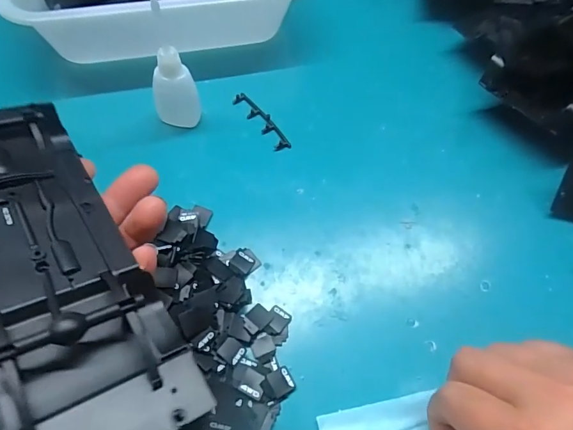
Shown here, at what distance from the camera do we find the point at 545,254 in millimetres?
298

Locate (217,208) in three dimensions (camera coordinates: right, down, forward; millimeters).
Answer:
(-50, -4, 303)

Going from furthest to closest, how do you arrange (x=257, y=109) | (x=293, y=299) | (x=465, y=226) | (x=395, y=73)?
(x=395, y=73) > (x=257, y=109) > (x=465, y=226) > (x=293, y=299)

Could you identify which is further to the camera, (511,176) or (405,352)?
(511,176)

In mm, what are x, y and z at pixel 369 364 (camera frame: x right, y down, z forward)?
(50, 91, 259)

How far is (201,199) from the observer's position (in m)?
0.31

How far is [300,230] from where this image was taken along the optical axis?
30.0cm

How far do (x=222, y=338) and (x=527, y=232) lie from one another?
22.6 cm

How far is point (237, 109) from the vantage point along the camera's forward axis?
352 millimetres

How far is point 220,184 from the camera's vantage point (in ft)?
1.04

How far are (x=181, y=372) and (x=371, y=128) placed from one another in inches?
10.10

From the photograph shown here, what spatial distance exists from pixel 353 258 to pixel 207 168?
0.424 feet

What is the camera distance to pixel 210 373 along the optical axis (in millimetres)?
237

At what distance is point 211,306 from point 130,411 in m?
0.11

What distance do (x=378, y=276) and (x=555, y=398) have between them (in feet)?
0.41

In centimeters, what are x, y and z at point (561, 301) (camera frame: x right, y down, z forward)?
(18.2, 5.7, 28.6)

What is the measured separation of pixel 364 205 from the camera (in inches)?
12.38

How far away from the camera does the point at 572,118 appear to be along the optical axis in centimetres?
31.2

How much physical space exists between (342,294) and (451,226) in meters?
0.10

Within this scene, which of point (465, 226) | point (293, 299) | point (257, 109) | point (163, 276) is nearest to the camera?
point (163, 276)

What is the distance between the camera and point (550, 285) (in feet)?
0.94

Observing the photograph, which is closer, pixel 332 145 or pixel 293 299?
pixel 293 299

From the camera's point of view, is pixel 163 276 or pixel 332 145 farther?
pixel 332 145
